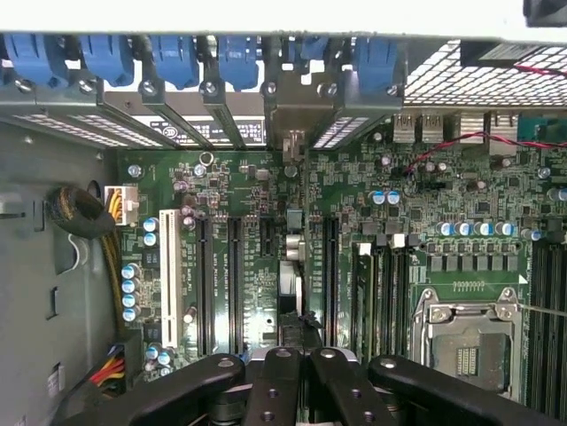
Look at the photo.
How much deeper does pixel (471, 91) sit in the image than pixel (20, 69) (mm)?
63
Compute the depth of pixel (162, 406) in camera coordinates. Give it in mm.
81
What depth would a depth sensor at the camera report for pixel (518, 196) (mm)?
232
What's the as-the-crow-flies distance from pixel (176, 240) to pixel (20, 69) (mm)?
129
Distance of pixel (518, 196) relative to pixel (97, 169) (mm)?
271
What distance is pixel (176, 240) from the camera at (mm)?
217
